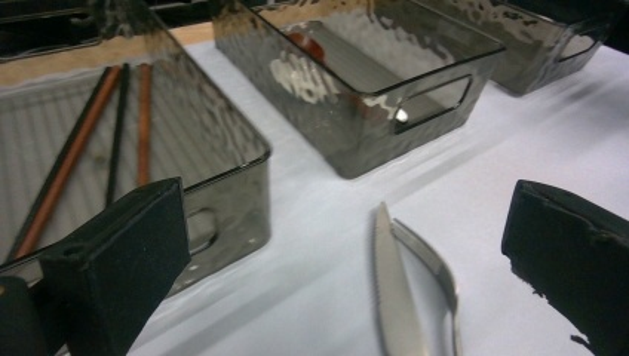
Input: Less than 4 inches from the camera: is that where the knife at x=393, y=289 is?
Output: no
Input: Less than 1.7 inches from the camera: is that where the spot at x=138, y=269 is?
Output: no
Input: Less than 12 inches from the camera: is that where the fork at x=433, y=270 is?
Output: yes
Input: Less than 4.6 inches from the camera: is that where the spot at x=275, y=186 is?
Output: no
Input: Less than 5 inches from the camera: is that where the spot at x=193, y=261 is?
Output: no
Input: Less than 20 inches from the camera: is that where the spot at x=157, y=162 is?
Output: yes
